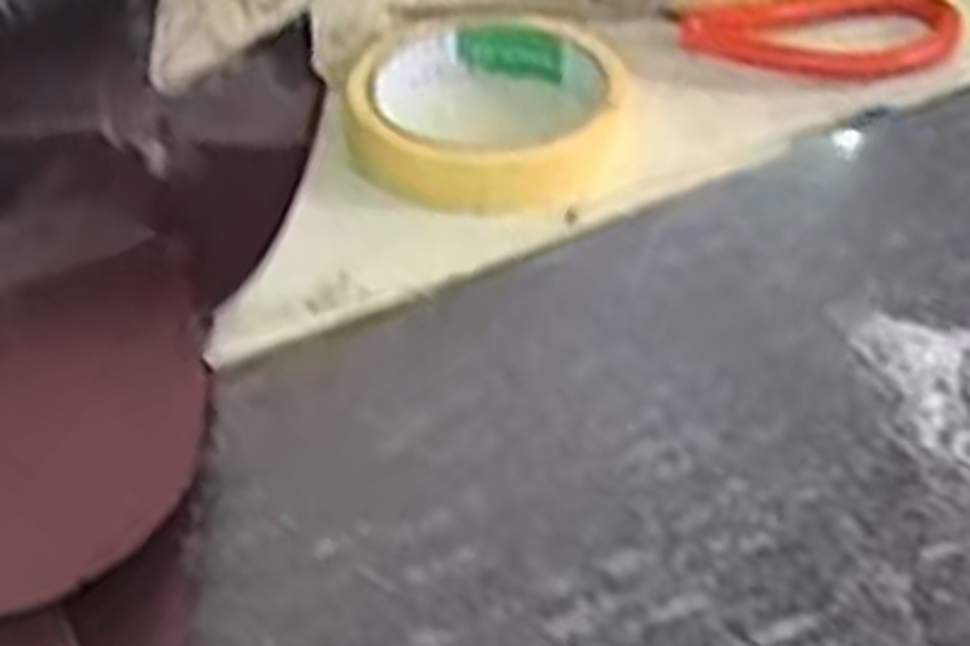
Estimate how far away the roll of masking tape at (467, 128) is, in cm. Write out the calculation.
Edge pixels: (341, 115), (624, 115)
Real size: about 9.8 cm
Apparent size = 624 - 341 = 283 px
Focal length: about 1670 px
Distance = focal length * real size / apparent size = 1670 * 9.8 / 283 = 57.8 cm
